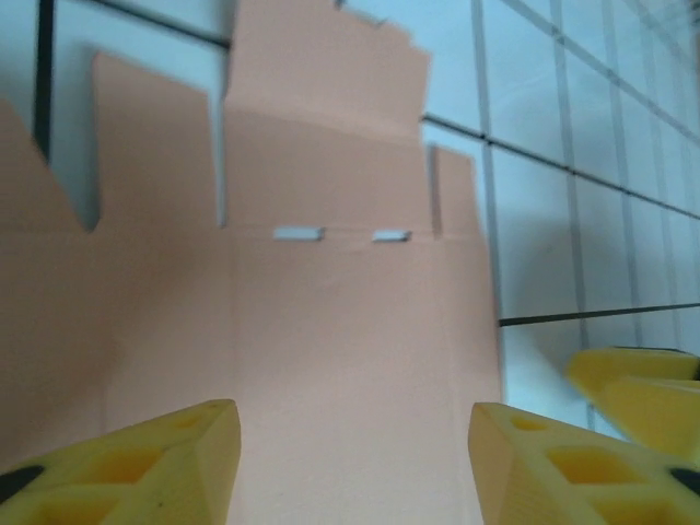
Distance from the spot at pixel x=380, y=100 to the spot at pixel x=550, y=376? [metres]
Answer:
Roughly 0.189 m.
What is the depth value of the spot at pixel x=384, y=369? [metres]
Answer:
Roughly 0.176 m.
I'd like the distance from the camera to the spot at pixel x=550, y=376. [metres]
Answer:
Roughly 0.258 m.
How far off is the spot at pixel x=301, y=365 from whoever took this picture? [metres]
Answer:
Roughly 0.152 m.
